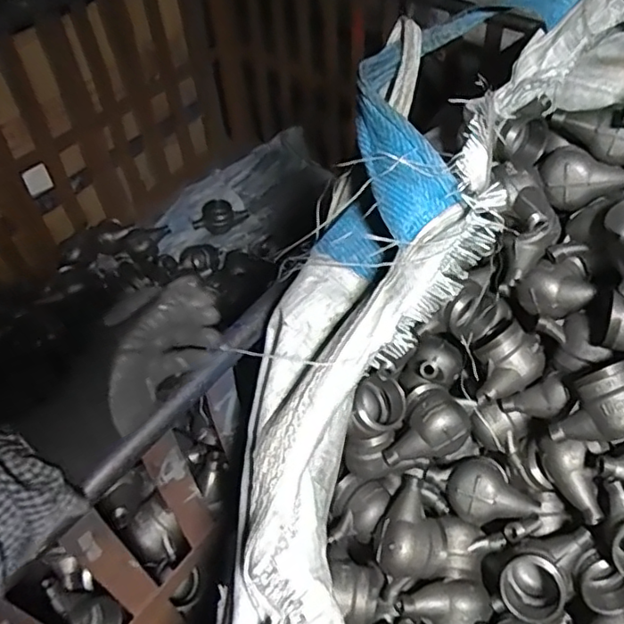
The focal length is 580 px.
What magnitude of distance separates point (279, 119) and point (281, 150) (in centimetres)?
10.3

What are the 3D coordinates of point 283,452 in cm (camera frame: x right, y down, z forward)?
(-2.3, 12.5, 53.8)

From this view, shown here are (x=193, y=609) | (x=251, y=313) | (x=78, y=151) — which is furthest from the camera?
(x=78, y=151)

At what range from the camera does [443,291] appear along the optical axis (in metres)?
0.53

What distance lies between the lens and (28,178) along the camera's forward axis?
1.47 meters

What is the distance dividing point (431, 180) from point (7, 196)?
123.8 cm

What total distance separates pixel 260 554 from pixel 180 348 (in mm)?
188

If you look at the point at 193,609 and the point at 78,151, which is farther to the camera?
the point at 78,151

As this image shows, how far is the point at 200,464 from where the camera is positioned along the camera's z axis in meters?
0.89

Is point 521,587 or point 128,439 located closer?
point 128,439

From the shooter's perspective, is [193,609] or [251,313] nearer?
[251,313]

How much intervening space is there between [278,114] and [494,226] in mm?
1433

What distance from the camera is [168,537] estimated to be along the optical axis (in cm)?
90.9

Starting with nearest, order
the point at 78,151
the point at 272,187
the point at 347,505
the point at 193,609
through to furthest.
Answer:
the point at 347,505
the point at 193,609
the point at 78,151
the point at 272,187

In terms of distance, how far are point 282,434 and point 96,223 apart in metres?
1.31

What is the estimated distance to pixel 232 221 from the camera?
168.4 centimetres

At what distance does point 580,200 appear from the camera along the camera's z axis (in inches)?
29.14

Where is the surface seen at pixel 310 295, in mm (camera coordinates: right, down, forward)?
(1, -18, 605)

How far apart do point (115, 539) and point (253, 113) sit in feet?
4.90

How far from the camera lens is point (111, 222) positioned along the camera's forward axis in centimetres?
167.2

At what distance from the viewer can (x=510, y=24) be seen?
3.822 ft

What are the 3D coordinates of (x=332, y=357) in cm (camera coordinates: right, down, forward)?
(2.2, 4.0, 53.8)

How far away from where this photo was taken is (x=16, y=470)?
1.300 ft
